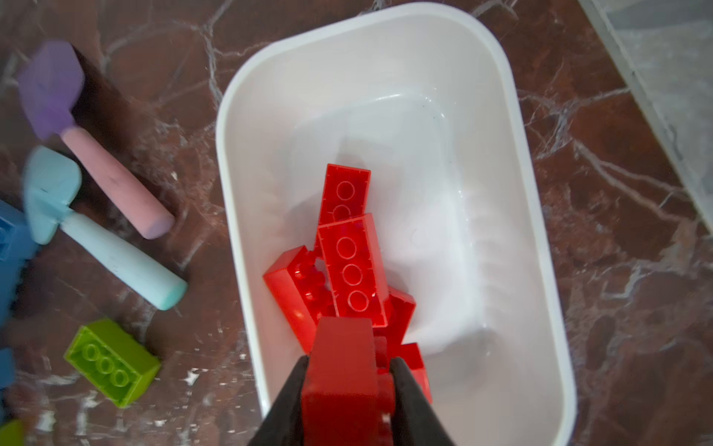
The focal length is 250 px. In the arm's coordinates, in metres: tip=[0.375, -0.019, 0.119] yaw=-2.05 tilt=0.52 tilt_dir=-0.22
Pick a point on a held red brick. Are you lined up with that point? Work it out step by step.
Held red brick: pixel (342, 348)
Spot straight below the gripper: (344, 368)
Error right in the image ~ 0.002 m
Error up in the image ~ 0.014 m
Image right, in the arm's axes = (cos(yaw), sin(yaw)) = (cos(-2.05), sin(-2.05)) = (-0.461, -0.887)
Image up, in the arm's axes = (-sin(yaw), cos(yaw)) = (0.887, -0.461)
Move = error right * image right + error up * image up = 0.002 * (-0.461, -0.887) + 0.014 * (0.887, -0.461) = (0.011, -0.008) m
New position = tip + move = (0.375, -0.019) + (0.011, -0.008) = (0.386, -0.027) m
Length of the move = sqrt(0.011**2 + (-0.008)**2) = 0.014 m
Lined up (within 0.02 m)? 0.014 < 0.02, so yes
